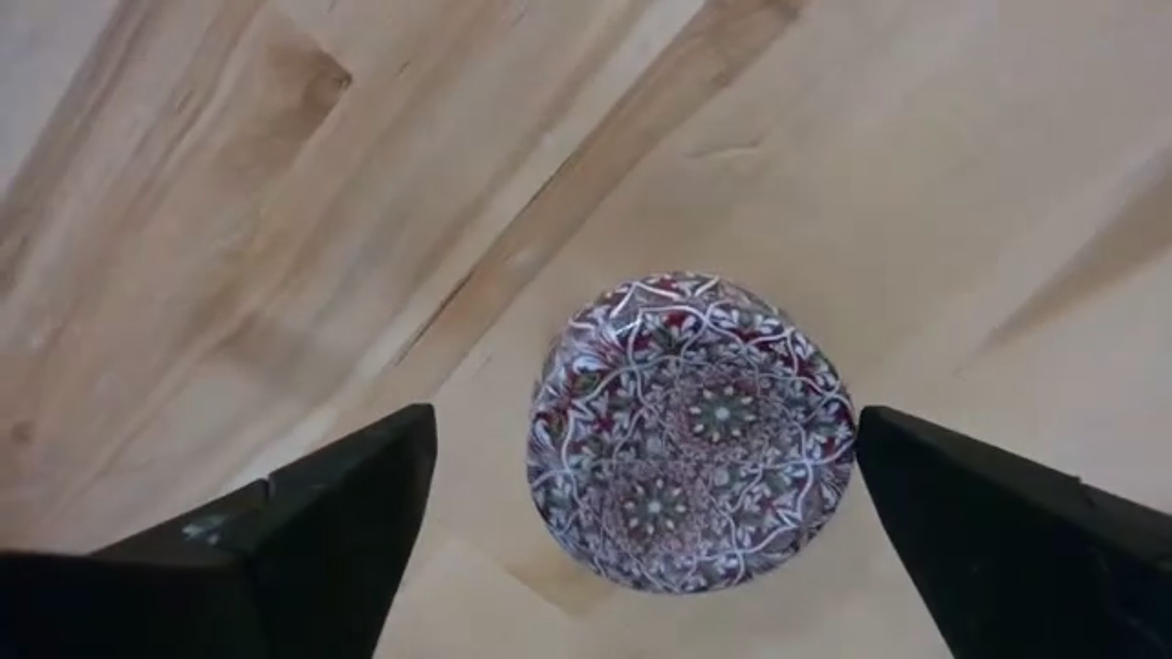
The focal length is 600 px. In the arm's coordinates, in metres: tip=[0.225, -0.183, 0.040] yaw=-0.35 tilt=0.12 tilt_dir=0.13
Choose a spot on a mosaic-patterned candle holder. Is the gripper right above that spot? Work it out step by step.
Mosaic-patterned candle holder: at (693, 431)
Where the gripper would land: (638, 420)
Gap right in the image: about 0.011 m
Gap up in the image: about -0.003 m
Image right, in the arm's axes = (cos(yaw), sin(yaw)) = (cos(-0.35), sin(-0.35)) = (0.939, -0.343)
Image up, in the arm's axes = (-sin(yaw), cos(yaw)) = (0.343, 0.939)
Move = gap right * image right + gap up * image up = 0.011 * (0.939, -0.343) + (-0.003) * (0.343, 0.939) = (0.009, -0.007) m
New position = tip + move = (0.225, -0.183) + (0.009, -0.007) = (0.234, -0.190) m
Length of the move = sqrt(0.009^2 + (-0.007)^2) = 0.011 m
Lined up (within 0.02 m)? 0.011 < 0.02, so yes
